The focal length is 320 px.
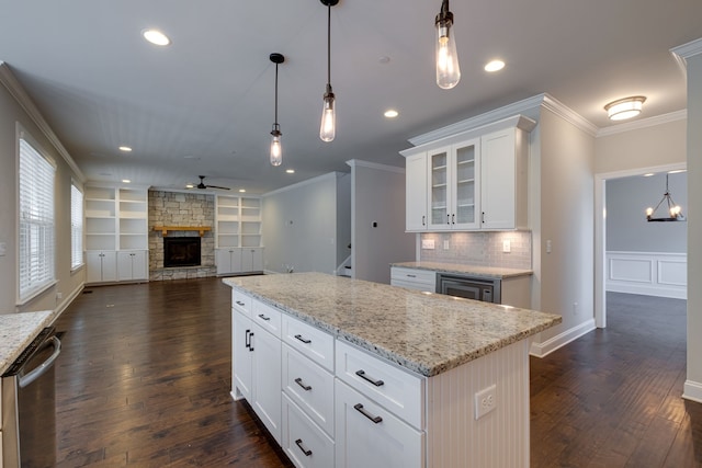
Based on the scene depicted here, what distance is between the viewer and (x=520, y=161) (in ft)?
10.7

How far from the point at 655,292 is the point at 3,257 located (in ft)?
31.7

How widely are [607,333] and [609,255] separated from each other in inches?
154

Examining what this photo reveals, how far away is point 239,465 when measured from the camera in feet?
5.74

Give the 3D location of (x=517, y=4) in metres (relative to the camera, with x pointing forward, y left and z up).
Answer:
(1.92, -0.99, 1.37)

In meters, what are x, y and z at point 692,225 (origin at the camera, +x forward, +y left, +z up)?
(2.36, -2.51, 0.06)

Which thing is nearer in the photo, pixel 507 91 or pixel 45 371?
pixel 45 371

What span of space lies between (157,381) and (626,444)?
11.1 feet

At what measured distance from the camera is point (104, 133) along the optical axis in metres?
4.33

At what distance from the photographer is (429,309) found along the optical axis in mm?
1584

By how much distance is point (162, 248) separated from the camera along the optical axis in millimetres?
9156

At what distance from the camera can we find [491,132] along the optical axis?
339 centimetres

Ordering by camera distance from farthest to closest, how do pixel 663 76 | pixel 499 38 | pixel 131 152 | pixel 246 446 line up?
1. pixel 131 152
2. pixel 663 76
3. pixel 499 38
4. pixel 246 446

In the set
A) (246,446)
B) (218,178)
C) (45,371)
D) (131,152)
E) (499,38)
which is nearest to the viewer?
(45,371)

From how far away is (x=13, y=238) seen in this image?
3033mm

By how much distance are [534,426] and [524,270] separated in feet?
5.52

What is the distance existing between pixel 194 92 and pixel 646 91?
14.3 feet

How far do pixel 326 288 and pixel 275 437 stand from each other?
91 cm

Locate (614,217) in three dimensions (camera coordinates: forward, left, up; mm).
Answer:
(6926, -5702, 356)

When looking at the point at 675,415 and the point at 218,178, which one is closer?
the point at 675,415

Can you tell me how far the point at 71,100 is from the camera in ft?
10.8

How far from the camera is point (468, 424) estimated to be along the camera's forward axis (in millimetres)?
1070

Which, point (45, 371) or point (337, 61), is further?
point (337, 61)
